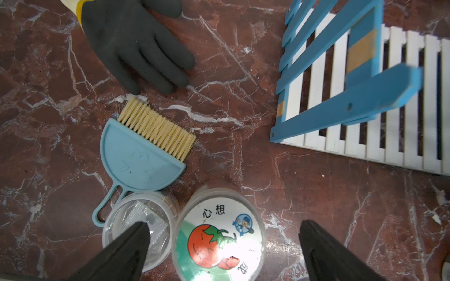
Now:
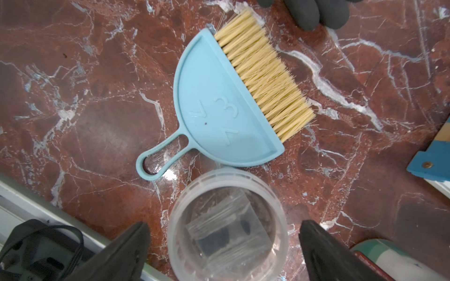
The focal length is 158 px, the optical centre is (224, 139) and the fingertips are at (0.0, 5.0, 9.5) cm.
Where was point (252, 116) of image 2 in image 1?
[157, 154]
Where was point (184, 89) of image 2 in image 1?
[109, 157]
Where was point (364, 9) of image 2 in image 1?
[202, 67]
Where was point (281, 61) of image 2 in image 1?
[162, 116]
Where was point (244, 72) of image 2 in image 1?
[142, 131]
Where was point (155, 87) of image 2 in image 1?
[92, 164]
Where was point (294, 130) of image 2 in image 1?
[186, 151]
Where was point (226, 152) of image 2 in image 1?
[150, 183]
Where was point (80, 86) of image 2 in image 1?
[40, 186]
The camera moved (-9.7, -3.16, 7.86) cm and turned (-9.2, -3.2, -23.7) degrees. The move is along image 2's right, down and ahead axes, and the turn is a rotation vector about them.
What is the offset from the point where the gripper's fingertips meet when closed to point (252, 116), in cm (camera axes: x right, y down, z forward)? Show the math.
Match in image 1: (157, 154)
Lens distortion: small
Without the rotation = (157, 154) rotated by (9.2, 3.2, 23.7) degrees = (171, 103)
Parallax in x = 171 - 252 = -81 px
Pixels from centre = 171 - 224 = -53 px
Depth = (focal length · move right - pixels from centre · move ahead) / parallax = (158 · (-9.7) - (-53) · 7.86) / (-81) = (-1532.6 - (-416.58)) / (-81) = -1116.02 / (-81) = 13.8 cm
Right of the camera = (x - centre x) · depth / focal length = (252 - 224) · 13.8 / 158 = 2.4 cm
Down from the camera = (y - centre y) · depth / focal length = (116 - 139) · 13.8 / 158 = -2.0 cm
Offset = (right, down, depth) - fingertips = (2.4, -2.0, 13.8) - (0.0, 5.0, 9.5) = (2.4, -7.0, 4.3) cm
Would closing now pinch that exact spot? no
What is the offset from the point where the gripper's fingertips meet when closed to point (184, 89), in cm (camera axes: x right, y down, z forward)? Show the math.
Match in image 1: (109, 157)
Lens distortion: small
Without the rotation = (109, 157) rotated by (9.2, 3.2, 23.7) degrees = (127, 87)
Parallax in x = 127 - 184 = -57 px
Pixels from centre = 127 - 224 = -97 px
Depth = (focal length · move right - pixels from centre · move ahead) / parallax = (158 · (-9.7) - (-97) · 7.86) / (-57) = (-1532.6 - (-762.42)) / (-57) = -770.18 / (-57) = 13.5 cm
Right of the camera ≈ -3.4 cm
Down from the camera ≈ -4.1 cm
Offset = (right, down, depth) - fingertips = (-3.4, -4.1, 13.5) - (0.0, 5.0, 9.5) = (-3.4, -9.1, 4.0) cm
Would closing now pinch that exact spot? no
